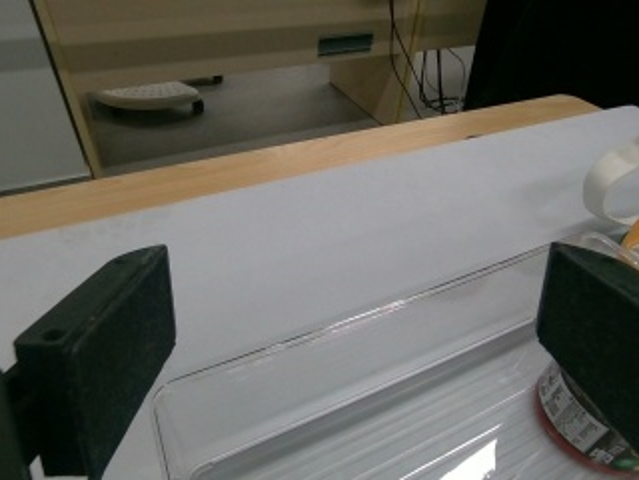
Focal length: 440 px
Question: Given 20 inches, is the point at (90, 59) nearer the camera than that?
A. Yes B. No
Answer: B. No

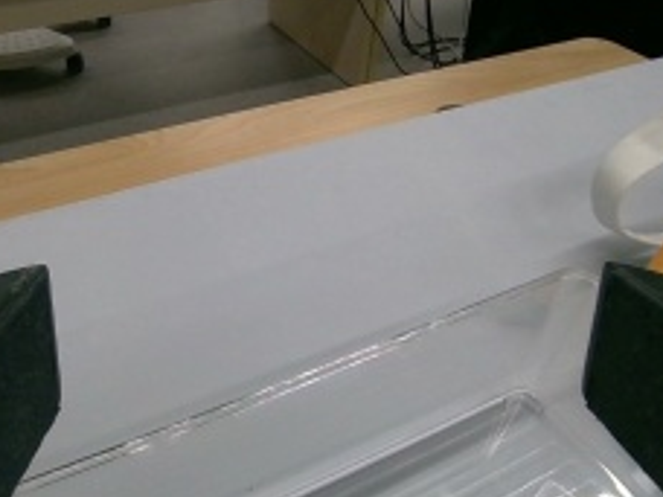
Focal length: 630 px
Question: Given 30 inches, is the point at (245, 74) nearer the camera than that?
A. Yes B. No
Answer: B. No

